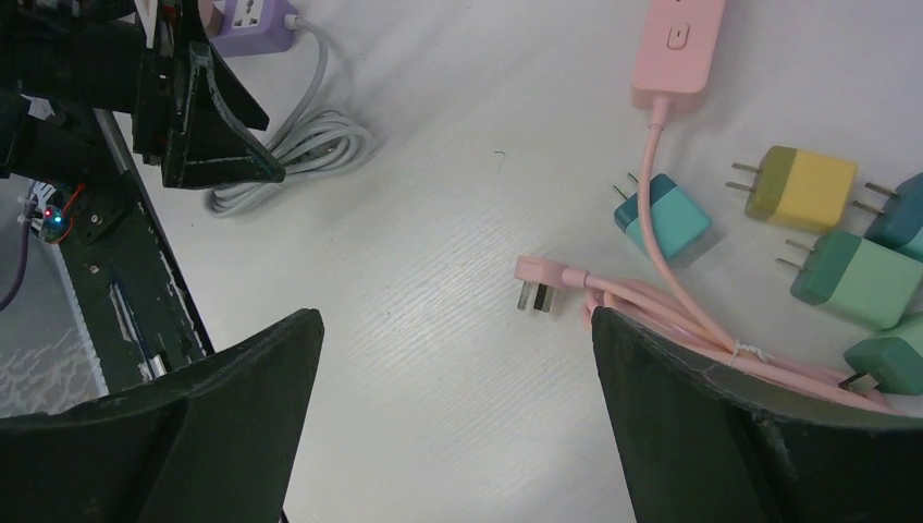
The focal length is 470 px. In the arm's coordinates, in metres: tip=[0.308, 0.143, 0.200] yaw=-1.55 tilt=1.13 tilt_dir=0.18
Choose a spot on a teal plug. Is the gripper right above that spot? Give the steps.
Teal plug: at (680, 220)
Going straight down, the gripper lands at: (543, 344)
Offset right in the picture ≈ 0.092 m
Offset up in the picture ≈ 0.072 m
Picture right, in the arm's axes = (cos(yaw), sin(yaw)) = (cos(-1.55), sin(-1.55)) = (0.021, -1.000)
Picture up, in the arm's axes = (-sin(yaw), cos(yaw)) = (1.000, 0.021)
Move = offset right * picture right + offset up * picture up = 0.092 * (0.021, -1.000) + 0.072 * (1.000, 0.021) = (0.074, -0.090) m
Target = tip + move = (0.308, 0.143) + (0.074, -0.090) = (0.382, 0.053) m
Length of the move = sqrt(0.074^2 + (-0.090)^2) = 0.117 m
Lined up (within 0.02 m)? 0.117 >= 0.02, so no
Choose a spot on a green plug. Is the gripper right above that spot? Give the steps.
Green plug: at (857, 280)
Going straight down, the gripper lands at: (543, 344)
Offset right in the picture ≈ 0.175 m
Offset up in the picture ≈ 0.029 m
Picture right, in the arm's axes = (cos(yaw), sin(yaw)) = (cos(-1.55), sin(-1.55)) = (0.021, -1.000)
Picture up, in the arm's axes = (-sin(yaw), cos(yaw)) = (1.000, 0.021)
Move = offset right * picture right + offset up * picture up = 0.175 * (0.021, -1.000) + 0.029 * (1.000, 0.021) = (0.033, -0.174) m
Target = tip + move = (0.308, 0.143) + (0.033, -0.174) = (0.341, -0.031) m
Length of the move = sqrt(0.033^2 + (-0.174)^2) = 0.177 m
Lined up (within 0.02 m)? 0.177 >= 0.02, so no
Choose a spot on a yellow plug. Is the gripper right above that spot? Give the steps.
Yellow plug: at (802, 185)
Going straight down, the gripper lands at: (543, 344)
Offset right in the picture ≈ 0.158 m
Offset up in the picture ≈ 0.087 m
Picture right, in the arm's axes = (cos(yaw), sin(yaw)) = (cos(-1.55), sin(-1.55)) = (0.021, -1.000)
Picture up, in the arm's axes = (-sin(yaw), cos(yaw)) = (1.000, 0.021)
Move = offset right * picture right + offset up * picture up = 0.158 * (0.021, -1.000) + 0.087 * (1.000, 0.021) = (0.090, -0.156) m
Target = tip + move = (0.308, 0.143) + (0.090, -0.156) = (0.398, -0.013) m
Length of the move = sqrt(0.090^2 + (-0.156)^2) = 0.180 m
Lined up (within 0.02 m)? 0.180 >= 0.02, so no
